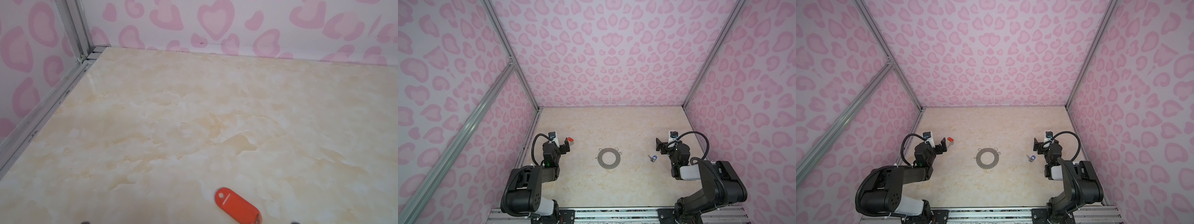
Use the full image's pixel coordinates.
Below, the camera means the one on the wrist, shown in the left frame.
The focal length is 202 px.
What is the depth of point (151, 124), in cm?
28.0
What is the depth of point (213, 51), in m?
0.45
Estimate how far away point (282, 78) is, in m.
0.36
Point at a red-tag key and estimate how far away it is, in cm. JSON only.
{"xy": [237, 211], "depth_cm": 19.6}
